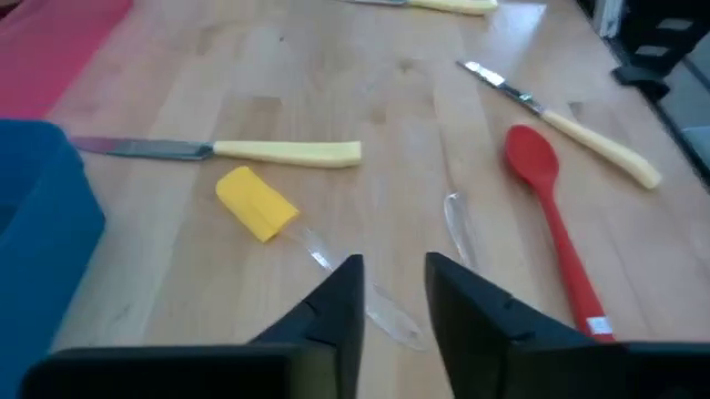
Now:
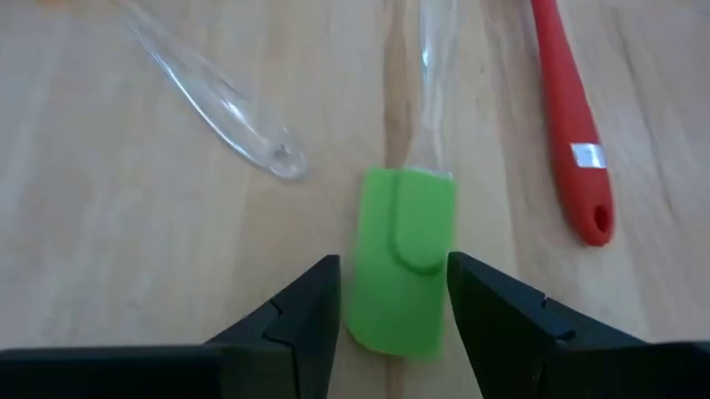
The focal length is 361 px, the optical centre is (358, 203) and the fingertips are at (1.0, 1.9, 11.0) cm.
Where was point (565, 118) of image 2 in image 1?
[580, 298]
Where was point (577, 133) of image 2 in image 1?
[590, 309]
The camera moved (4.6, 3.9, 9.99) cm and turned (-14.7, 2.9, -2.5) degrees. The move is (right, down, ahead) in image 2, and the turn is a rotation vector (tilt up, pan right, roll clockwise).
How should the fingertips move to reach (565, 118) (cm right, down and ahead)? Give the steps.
Same point in image 1: (580, 298)
Lens distortion: small
With the camera's turn undone = (580, 298) rotated by (14.7, -2.9, 2.5) degrees = (546, 211)
Disparity in y = 211 - 118 = 93 px
Pixels from centre = 211 - 203 = 8 px
Depth = (focal length × move down - pixels from centre × move ahead) / disparity = (361 × 3.9 - 8 × 9.99) / 93 = (1407.9 - 79.92) / 93 = 1327.98 / 93 = 14.3 cm
Right of the camera = (x - centre x) × depth / focal length = (565 - 358) × 14.3 / 361 = 8.2 cm
Down from the camera = (y - centre y) × depth / focal length = (118 - 203) × 14.3 / 361 = -3.4 cm
From the fingertips = (right, down, depth) - fingertips = (8.2, -3.4, 14.3) - (1.0, 1.9, 11.0) = (7.2, -5.3, 3.3) cm
Between the fingers? no
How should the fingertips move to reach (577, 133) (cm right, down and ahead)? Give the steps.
Same point in image 1: (590, 309)
Lens distortion: small
With the camera's turn undone = (590, 309) rotated by (14.7, -2.9, 2.5) degrees = (553, 221)
Disparity in y = 221 - 133 = 88 px
Pixels from centre = 221 - 203 = 18 px
Depth = (focal length × move down - pixels from centre × move ahead) / disparity = (361 × 3.9 - 18 × 9.99) / 88 = (1407.9 - 179.82) / 88 = 1228.08 / 88 = 14.0 cm
Right of the camera = (x - centre x) × depth / focal length = (577 - 358) × 14.0 / 361 = 8.5 cm
Down from the camera = (y - centre y) × depth / focal length = (133 - 203) × 14.0 / 361 = -2.7 cm
From the fingertips = (right, down, depth) - fingertips = (8.5, -2.7, 14.0) - (1.0, 1.9, 11.0) = (7.5, -4.6, 3.0) cm
Between the fingers? no
